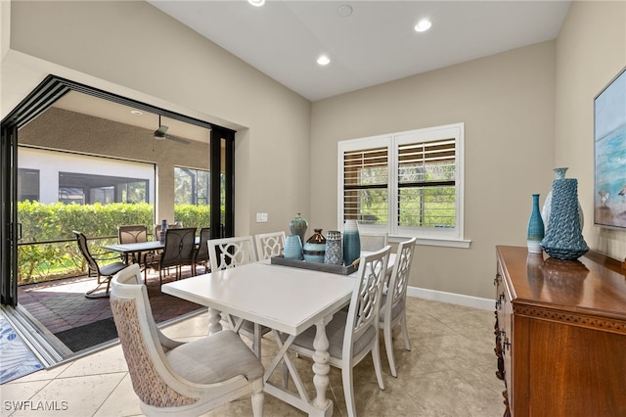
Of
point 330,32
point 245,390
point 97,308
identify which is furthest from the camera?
point 97,308

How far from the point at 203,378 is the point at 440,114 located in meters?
3.60

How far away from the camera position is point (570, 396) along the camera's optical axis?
79cm

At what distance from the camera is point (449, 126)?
326 centimetres

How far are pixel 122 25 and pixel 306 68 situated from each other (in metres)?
1.95

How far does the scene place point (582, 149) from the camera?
1.95 metres

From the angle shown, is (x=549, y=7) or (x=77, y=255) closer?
(x=549, y=7)

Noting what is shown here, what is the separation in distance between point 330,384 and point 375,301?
70 centimetres

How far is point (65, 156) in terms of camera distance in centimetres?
466

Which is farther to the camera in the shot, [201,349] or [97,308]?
[97,308]

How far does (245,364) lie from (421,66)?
3640 millimetres

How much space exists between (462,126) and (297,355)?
3.14 m

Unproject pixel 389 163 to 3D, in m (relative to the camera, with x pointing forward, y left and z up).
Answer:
(3.66, -1.08, 0.62)

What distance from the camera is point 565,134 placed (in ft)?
7.79

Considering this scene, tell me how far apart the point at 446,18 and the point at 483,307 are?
3123mm

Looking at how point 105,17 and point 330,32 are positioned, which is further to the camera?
point 330,32

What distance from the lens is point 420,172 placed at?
3.46 meters

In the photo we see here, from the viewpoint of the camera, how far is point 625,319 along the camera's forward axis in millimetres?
718

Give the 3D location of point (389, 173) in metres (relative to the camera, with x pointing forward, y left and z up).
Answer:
(3.66, -1.08, 0.49)

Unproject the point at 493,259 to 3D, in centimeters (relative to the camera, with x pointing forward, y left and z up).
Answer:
(305, -212, -60)

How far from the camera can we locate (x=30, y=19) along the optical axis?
1672mm

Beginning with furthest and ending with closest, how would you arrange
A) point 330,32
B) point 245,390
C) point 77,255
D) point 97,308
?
point 77,255
point 97,308
point 330,32
point 245,390

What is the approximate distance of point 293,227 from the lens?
94.9 inches
